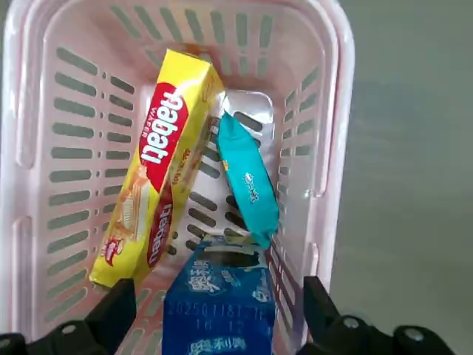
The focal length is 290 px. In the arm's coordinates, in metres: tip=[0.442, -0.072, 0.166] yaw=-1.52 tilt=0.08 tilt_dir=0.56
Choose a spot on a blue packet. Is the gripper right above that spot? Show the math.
Blue packet: pixel (218, 306)
Spot straight below the gripper: (236, 221)
Error right in the picture: about -0.002 m
Error up in the picture: about -0.010 m
Picture right, in the arm's axes = (cos(yaw), sin(yaw)) = (cos(-1.52), sin(-1.52)) = (0.051, -0.999)
Picture up, in the arm's axes = (-sin(yaw), cos(yaw)) = (0.999, 0.051)
Move = error right * picture right + error up * picture up = -0.002 * (0.051, -0.999) + (-0.010) * (0.999, 0.051) = (-0.010, 0.001) m
Goal = tip + move = (0.442, -0.072) + (-0.010, 0.001) = (0.432, -0.071) m
Distance to move = sqrt((-0.010)^2 + 0.001^2) = 0.010 m
Lined up (within 0.02 m)? 0.010 < 0.02, so yes
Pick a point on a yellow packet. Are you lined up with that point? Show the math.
Yellow packet: pixel (159, 166)
Spot straight below the gripper: (236, 221)
Error right in the picture: about -0.055 m
Error up in the picture: about 0.061 m
Picture right, in the arm's axes = (cos(yaw), sin(yaw)) = (cos(-1.52), sin(-1.52)) = (0.051, -0.999)
Picture up, in the arm's axes = (-sin(yaw), cos(yaw)) = (0.999, 0.051)
Move = error right * picture right + error up * picture up = -0.055 * (0.051, -0.999) + 0.061 * (0.999, 0.051) = (0.058, 0.058) m
Goal = tip + move = (0.442, -0.072) + (0.058, 0.058) = (0.500, -0.014) m
Distance to move = sqrt(0.058^2 + 0.058^2) = 0.082 m
Lined up (within 0.02 m)? 0.082 >= 0.02, so no
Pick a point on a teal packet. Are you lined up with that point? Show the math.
Teal packet: pixel (247, 181)
Spot straight below the gripper: (236, 221)
Error right in the picture: about 0.013 m
Error up in the picture: about 0.046 m
Picture right, in the arm's axes = (cos(yaw), sin(yaw)) = (cos(-1.52), sin(-1.52)) = (0.051, -0.999)
Picture up, in the arm's axes = (-sin(yaw), cos(yaw)) = (0.999, 0.051)
Move = error right * picture right + error up * picture up = 0.013 * (0.051, -0.999) + 0.046 * (0.999, 0.051) = (0.047, -0.011) m
Goal = tip + move = (0.442, -0.072) + (0.047, -0.011) = (0.489, -0.083) m
Distance to move = sqrt(0.047^2 + (-0.011)^2) = 0.048 m
Lined up (within 0.02 m)? 0.048 >= 0.02, so no
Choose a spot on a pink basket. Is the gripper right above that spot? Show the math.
Pink basket: pixel (336, 111)
Spot straight below the gripper: (236, 221)
Error right in the picture: about 0.064 m
Error up in the picture: about 0.091 m
Picture right, in the arm's axes = (cos(yaw), sin(yaw)) = (cos(-1.52), sin(-1.52)) = (0.051, -0.999)
Picture up, in the arm's axes = (-sin(yaw), cos(yaw)) = (0.999, 0.051)
Move = error right * picture right + error up * picture up = 0.064 * (0.051, -0.999) + 0.091 * (0.999, 0.051) = (0.094, -0.059) m
Goal = tip + move = (0.442, -0.072) + (0.094, -0.059) = (0.536, -0.131) m
Distance to move = sqrt(0.094^2 + (-0.059)^2) = 0.111 m
Lined up (within 0.02 m)? 0.111 >= 0.02, so no
